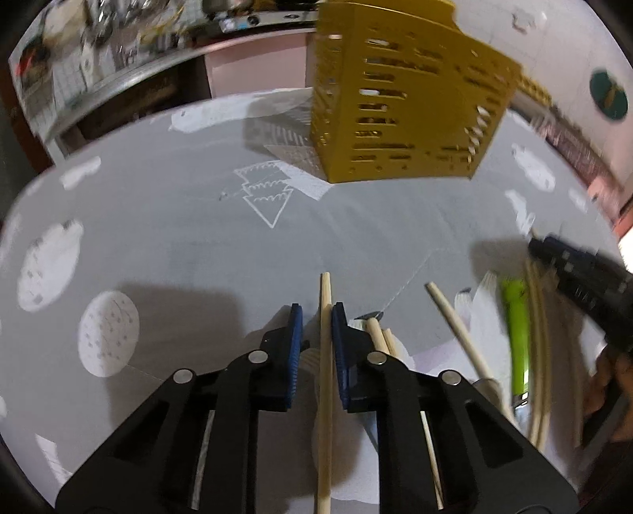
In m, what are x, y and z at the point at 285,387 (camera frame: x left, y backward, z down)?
(0.010, -0.067, 0.042)

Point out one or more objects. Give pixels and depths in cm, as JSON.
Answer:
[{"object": "yellow slotted utensil holder", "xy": [403, 106], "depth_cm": 12.9}, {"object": "wooden chopstick", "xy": [325, 356], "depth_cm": 11.3}]

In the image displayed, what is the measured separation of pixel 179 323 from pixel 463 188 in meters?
0.238

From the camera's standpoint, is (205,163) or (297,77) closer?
(205,163)

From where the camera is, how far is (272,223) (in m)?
0.151

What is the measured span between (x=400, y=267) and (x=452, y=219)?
0.067 meters

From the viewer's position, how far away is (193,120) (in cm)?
21.3

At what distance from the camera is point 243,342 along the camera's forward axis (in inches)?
4.48

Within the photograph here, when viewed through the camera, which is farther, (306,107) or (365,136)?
(306,107)

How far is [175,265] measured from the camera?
0.132 meters

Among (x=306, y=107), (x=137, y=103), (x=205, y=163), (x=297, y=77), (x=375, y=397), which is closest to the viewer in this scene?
(x=375, y=397)

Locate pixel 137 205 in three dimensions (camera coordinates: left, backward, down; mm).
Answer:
(142, -155, -37)

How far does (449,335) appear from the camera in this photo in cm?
11.9

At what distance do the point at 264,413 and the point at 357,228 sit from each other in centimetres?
12.0

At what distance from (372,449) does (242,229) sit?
14.5 cm

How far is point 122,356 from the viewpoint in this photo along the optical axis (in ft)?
0.325

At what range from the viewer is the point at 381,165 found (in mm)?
170

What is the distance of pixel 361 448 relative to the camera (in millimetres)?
88
